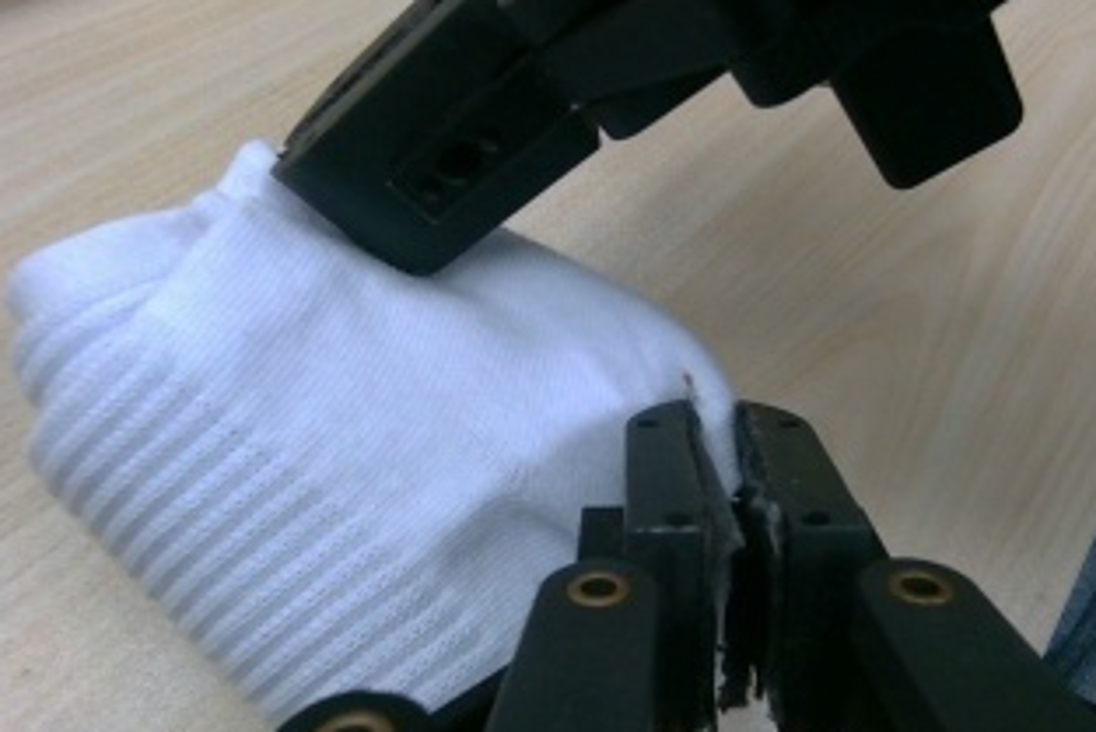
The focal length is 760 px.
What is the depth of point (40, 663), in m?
0.103
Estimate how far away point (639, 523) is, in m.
0.074
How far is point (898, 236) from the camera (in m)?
0.188
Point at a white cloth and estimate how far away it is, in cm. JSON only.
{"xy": [327, 432], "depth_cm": 7.6}
